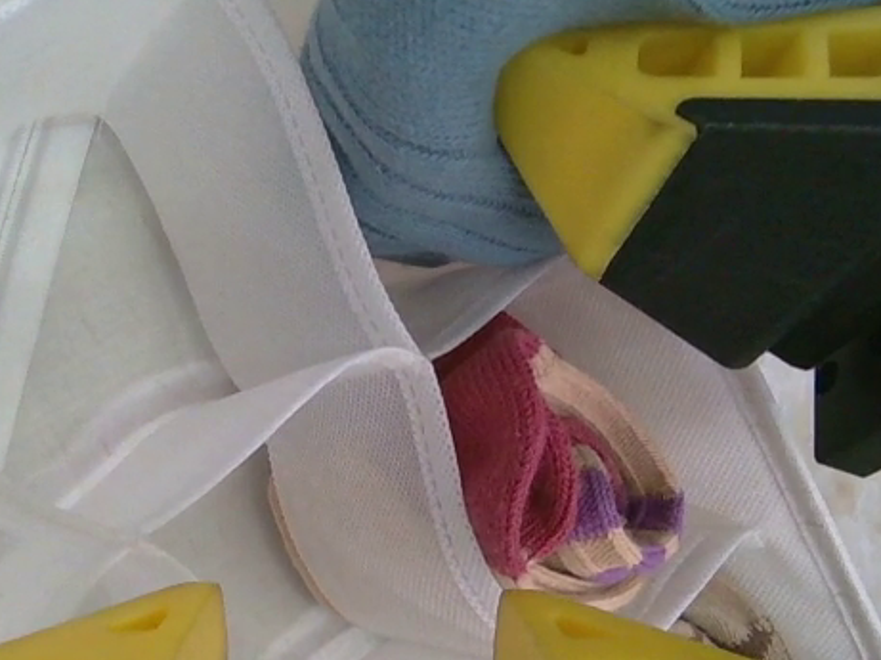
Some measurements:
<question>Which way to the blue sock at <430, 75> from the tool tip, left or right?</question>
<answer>Right</answer>
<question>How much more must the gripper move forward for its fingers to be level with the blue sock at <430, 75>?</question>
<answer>About 5.6cm</answer>
